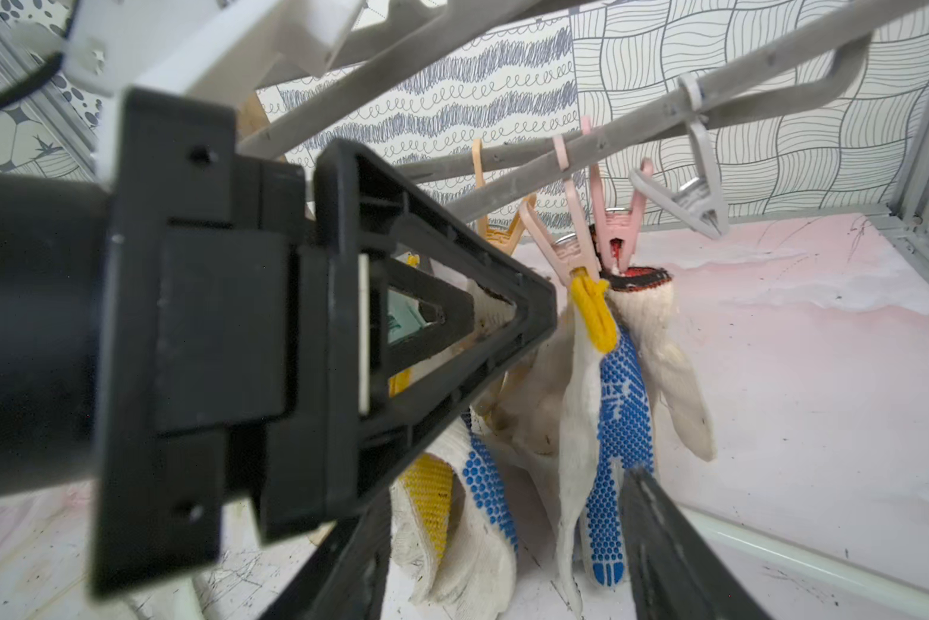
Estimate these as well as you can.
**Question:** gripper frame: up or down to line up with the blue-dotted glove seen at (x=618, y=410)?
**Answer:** Move down.

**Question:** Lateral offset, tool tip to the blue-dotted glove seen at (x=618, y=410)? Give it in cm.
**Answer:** Just about 6.0 cm to the right.

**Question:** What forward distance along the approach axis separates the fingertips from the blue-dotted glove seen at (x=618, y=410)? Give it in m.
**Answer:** 0.096 m along the approach axis.

